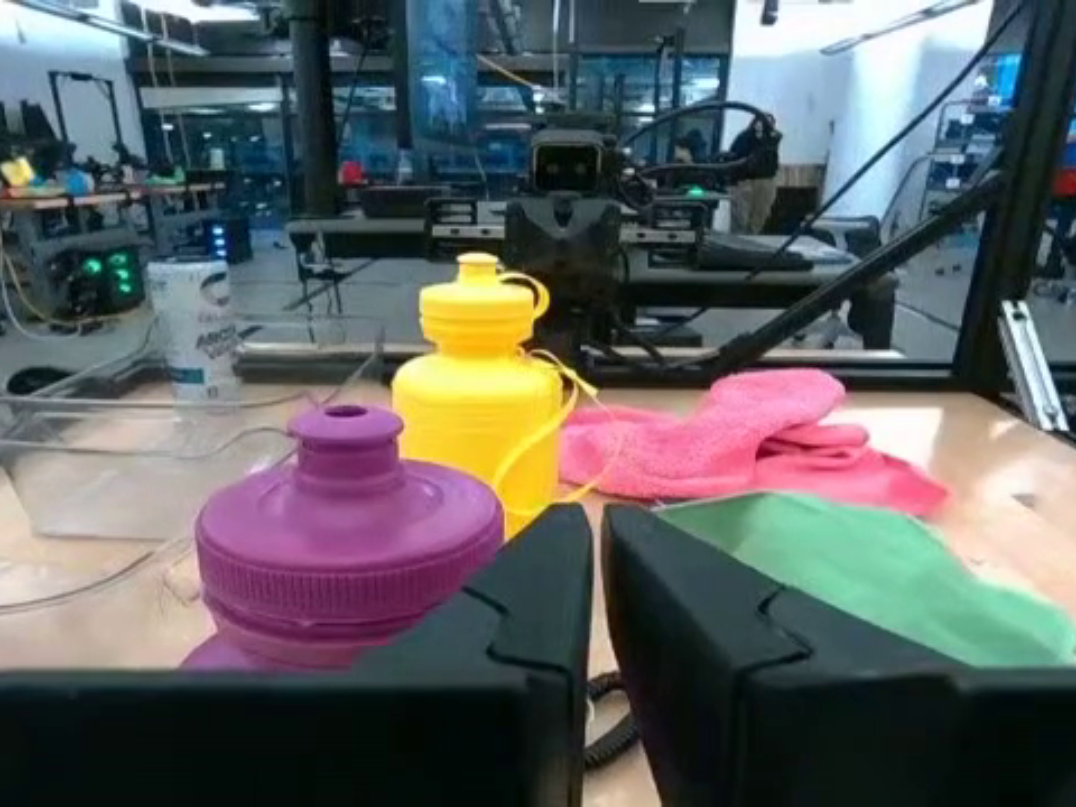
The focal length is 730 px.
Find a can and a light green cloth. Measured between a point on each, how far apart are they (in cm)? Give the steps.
Can: at (189, 290), depth ≈ 58.3 cm
Light green cloth: at (850, 552), depth ≈ 33.0 cm
Offset in the image plane ≈ 44.2 cm
Depth offset = 58.3 − 33.0 = 25.3 cm
Total distance = √(offset in the image plane² + depth offset²) = √(44.2² + 25.3²) = 50.9 cm
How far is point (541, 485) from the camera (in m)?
0.34
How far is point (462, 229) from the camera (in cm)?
57.3
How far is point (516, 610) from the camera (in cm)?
6.7
